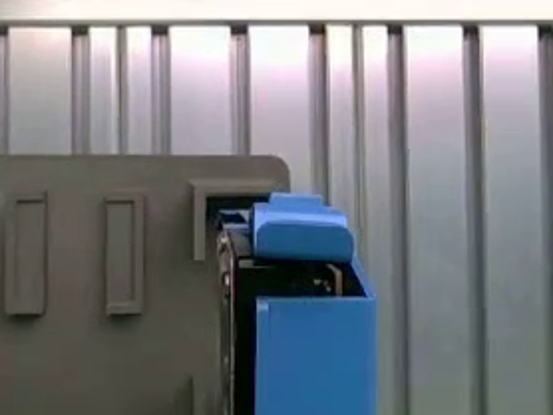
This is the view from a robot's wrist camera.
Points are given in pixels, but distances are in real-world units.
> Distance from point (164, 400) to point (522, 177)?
I get 21.2 centimetres.
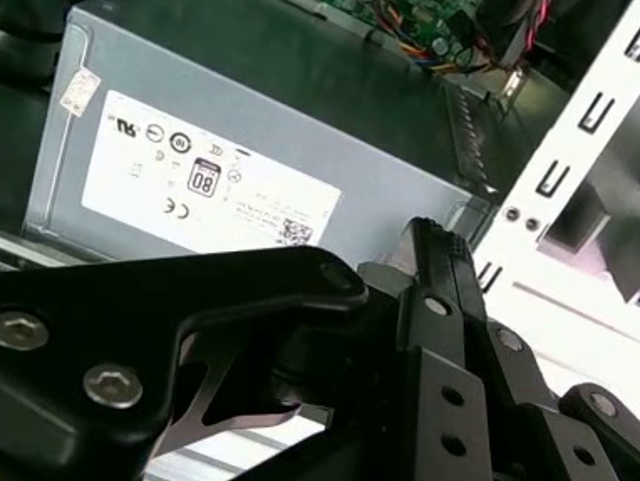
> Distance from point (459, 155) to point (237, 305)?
I get 16.1 centimetres.
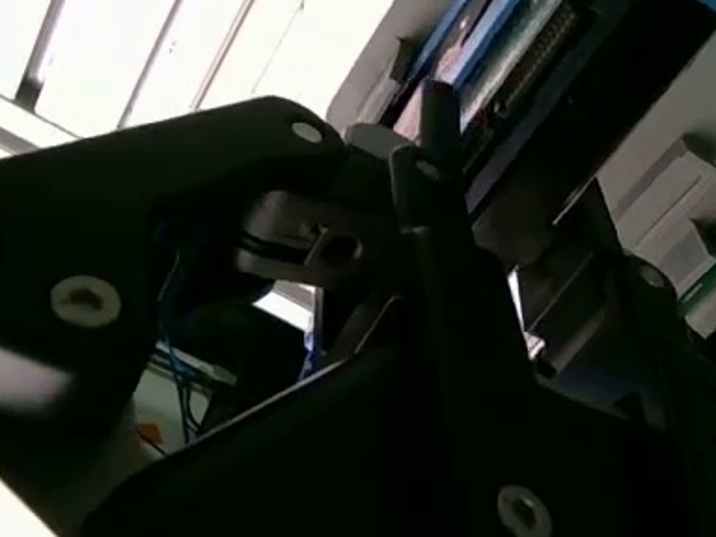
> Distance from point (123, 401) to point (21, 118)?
I get 26.9 centimetres.
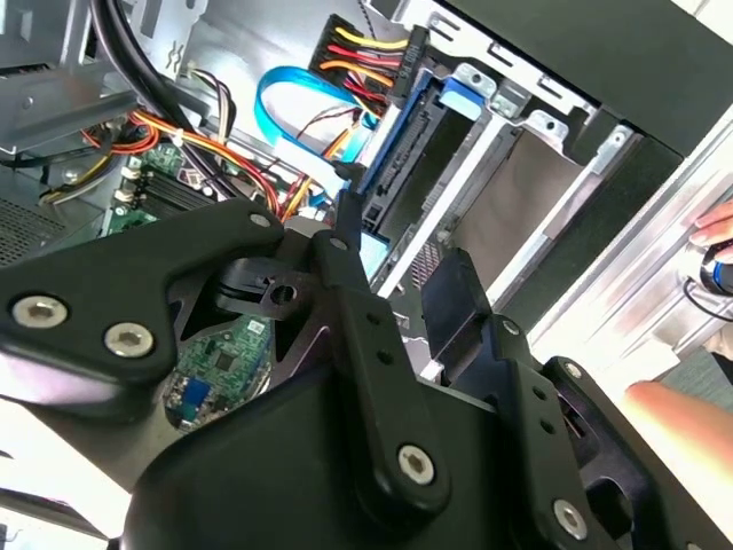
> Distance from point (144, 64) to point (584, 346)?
I get 41.3 centimetres.
